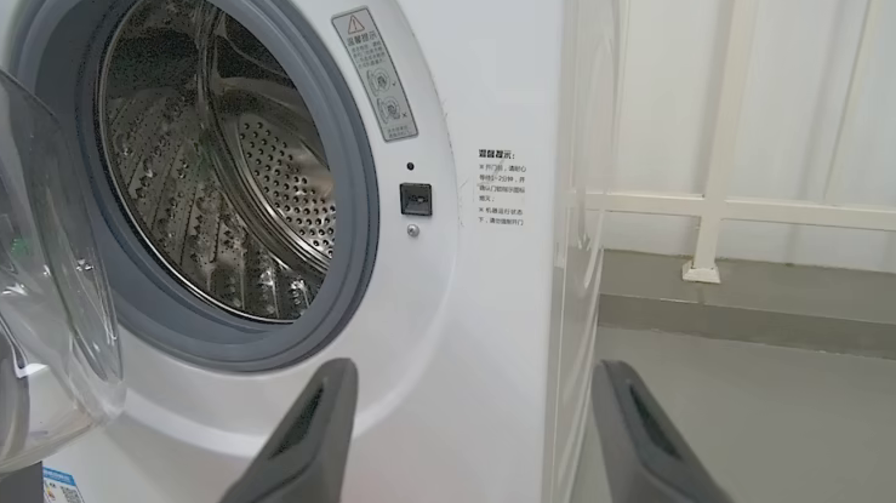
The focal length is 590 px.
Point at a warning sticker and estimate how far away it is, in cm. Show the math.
Location: (357, 28)
Edge pixels: (350, 12), (404, 137)
Apparent size = √((404 - 350)² + (137 - 12)²) = 136 px
Real size ≈ 8.4 cm
Distance = focal length × real size / apparent size = 590 × 8.4 / 136 = 36.4 cm
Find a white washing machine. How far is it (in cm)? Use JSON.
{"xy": [303, 22], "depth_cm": 38.5}
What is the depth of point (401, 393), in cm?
45.8
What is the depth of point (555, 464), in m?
0.50
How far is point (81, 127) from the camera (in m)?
0.53
